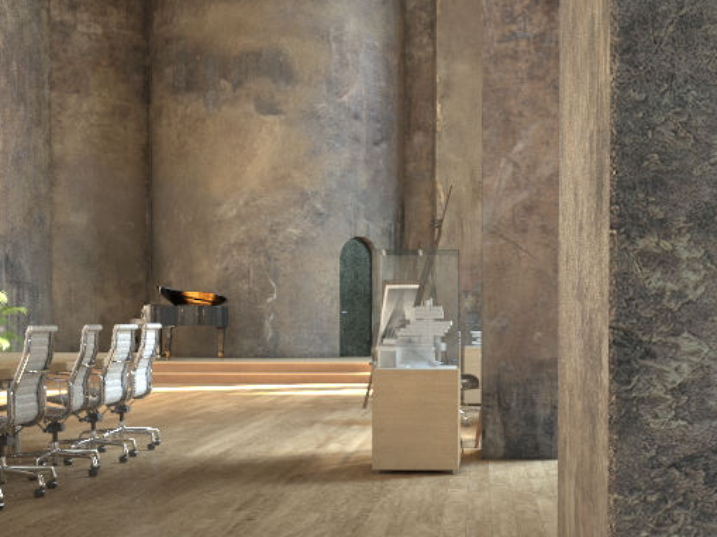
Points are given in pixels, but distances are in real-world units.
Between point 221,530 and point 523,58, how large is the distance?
4.68 meters

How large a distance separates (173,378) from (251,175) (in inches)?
175

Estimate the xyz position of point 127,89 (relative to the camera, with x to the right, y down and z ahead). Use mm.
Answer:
(-4412, -3419, 24770)

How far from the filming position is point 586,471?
201cm

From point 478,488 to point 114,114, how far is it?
18.2m

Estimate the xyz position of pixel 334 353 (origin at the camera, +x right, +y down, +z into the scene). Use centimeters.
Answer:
(-44, 159, 2327)

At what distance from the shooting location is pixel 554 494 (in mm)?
7417

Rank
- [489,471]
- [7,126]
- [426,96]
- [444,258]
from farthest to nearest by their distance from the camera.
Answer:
[444,258] → [426,96] → [7,126] → [489,471]

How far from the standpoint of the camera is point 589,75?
2.03 m

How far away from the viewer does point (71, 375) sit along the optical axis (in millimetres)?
8423

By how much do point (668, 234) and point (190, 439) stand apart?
31.9ft

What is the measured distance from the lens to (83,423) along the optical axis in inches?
503

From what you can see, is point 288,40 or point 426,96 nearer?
point 288,40

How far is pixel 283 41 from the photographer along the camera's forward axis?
2327 centimetres

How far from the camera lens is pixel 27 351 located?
24.6 feet

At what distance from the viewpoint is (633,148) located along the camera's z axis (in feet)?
5.52

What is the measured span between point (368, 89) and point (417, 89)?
1.45m

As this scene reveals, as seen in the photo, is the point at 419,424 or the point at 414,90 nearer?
the point at 419,424

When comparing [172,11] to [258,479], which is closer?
[258,479]

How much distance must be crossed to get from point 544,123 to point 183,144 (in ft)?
50.1

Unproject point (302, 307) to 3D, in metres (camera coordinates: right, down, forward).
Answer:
(-1.03, 0.74, 23.12)

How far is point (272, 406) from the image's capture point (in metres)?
15.1

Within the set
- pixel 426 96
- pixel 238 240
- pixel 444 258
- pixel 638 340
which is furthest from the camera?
pixel 444 258
